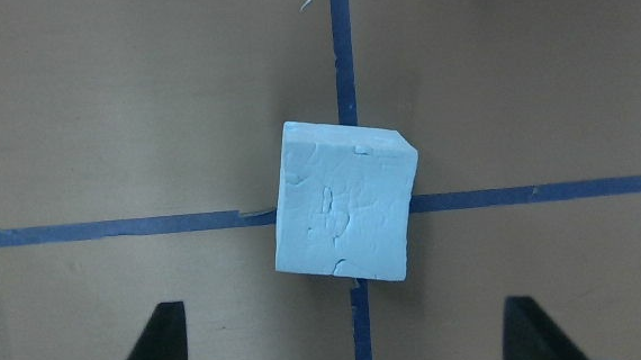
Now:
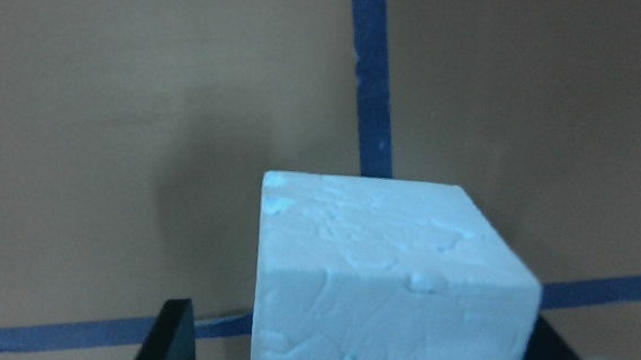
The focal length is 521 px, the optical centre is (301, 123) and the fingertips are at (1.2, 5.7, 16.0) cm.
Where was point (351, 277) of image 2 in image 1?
[327, 146]
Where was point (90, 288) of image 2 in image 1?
[186, 193]
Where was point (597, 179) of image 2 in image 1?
[477, 128]
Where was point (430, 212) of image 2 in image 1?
[373, 134]
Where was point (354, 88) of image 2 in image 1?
[335, 74]
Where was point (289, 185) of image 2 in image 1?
[299, 125]
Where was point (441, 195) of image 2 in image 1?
[382, 131]
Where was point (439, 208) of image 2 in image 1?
[378, 134]
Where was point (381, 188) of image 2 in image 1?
[350, 128]
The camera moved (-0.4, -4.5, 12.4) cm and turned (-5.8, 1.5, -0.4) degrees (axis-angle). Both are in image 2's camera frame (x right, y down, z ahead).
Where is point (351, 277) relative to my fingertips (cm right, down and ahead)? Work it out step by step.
Match in image 1: (327, 146)
Lens distortion: small
With the camera's turn undone = (327, 146) rotated by (5.8, -1.5, 0.4) degrees = (313, 93)
Parallax in y = 93 - 277 = -184 px
Pixels from centre = 93 - 123 = -30 px
Depth = (focal length * move down - pixels from centre * move ahead) / parallax = (521 * (-4.5) - (-30) * 12.4) / (-184) = (-2344.5 - (-372)) / (-184) = -1972.5 / (-184) = 10.7 cm
Right of the camera = (x - centre x) * depth / focal length = (351 - 301) * 10.7 / 521 = 1.0 cm
Down from the camera = (y - centre y) * depth / focal length = (277 - 123) * 10.7 / 521 = 3.2 cm
Offset = (right, down, depth) - fingertips = (1.0, 3.2, 10.7) - (1.2, 5.7, 16.0) = (-0.2, -2.5, -5.3) cm
Between the fingers? no
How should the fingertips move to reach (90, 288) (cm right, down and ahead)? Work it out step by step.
Match in image 1: (186, 193)
Lens distortion: small
With the camera's turn undone = (186, 193) rotated by (5.8, -1.5, 0.4) degrees = (172, 139)
Parallax in y = 139 - 288 = -149 px
Pixels from centre = 139 - 123 = 16 px
Depth = (focal length * move down - pixels from centre * move ahead) / parallax = (521 * (-4.5) - 16 * 12.4) / (-149) = (-2344.5 - 198.4) / (-149) = -2542.9 / (-149) = 17.1 cm
Right of the camera = (x - centre x) * depth / focal length = (90 - 301) * 17.1 / 521 = -6.9 cm
Down from the camera = (y - centre y) * depth / focal length = (288 - 123) * 17.1 / 521 = 5.4 cm
Offset = (right, down, depth) - fingertips = (-6.9, 5.4, 17.1) - (1.2, 5.7, 16.0) = (-8.1, -0.3, 1.1) cm
Between the fingers? no
